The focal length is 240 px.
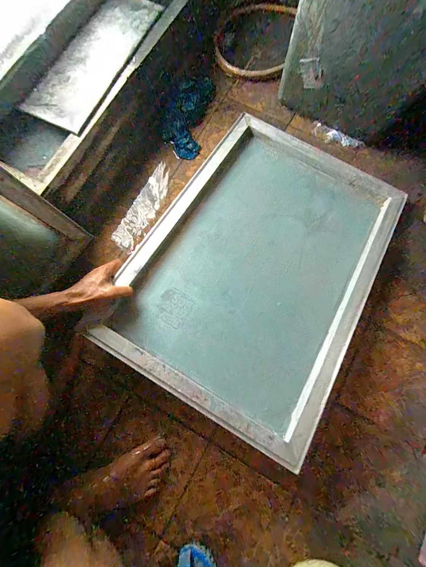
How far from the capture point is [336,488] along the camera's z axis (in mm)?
481

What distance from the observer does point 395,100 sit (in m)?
0.567

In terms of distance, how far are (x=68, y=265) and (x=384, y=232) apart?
29.76 inches

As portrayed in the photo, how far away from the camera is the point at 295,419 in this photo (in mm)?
432

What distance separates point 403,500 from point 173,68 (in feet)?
3.123

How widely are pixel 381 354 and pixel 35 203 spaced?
0.779 m

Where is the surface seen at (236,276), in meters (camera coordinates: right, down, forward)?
(0.052, -0.016, 0.535)

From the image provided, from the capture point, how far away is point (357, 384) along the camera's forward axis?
1.737ft

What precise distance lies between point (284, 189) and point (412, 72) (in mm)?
345

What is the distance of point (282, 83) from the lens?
2.051ft

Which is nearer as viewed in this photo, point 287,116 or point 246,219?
point 246,219

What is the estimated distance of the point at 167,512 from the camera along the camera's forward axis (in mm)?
471

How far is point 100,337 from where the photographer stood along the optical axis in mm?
435

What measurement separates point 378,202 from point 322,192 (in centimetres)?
13.7

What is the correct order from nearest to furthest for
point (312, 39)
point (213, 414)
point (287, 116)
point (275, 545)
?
point (213, 414), point (275, 545), point (312, 39), point (287, 116)

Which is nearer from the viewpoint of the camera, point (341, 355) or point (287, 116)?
point (341, 355)

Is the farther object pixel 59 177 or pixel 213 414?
pixel 59 177

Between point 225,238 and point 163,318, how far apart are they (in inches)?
8.93

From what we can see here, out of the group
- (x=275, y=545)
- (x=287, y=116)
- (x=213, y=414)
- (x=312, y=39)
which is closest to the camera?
(x=213, y=414)

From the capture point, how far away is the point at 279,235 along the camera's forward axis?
57.7 cm

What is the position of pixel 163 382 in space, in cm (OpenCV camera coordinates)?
(-8.8, 17.6, 42.9)

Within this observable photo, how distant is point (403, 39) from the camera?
1.572 feet

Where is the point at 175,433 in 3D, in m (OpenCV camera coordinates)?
(-0.077, 0.313, 0.502)
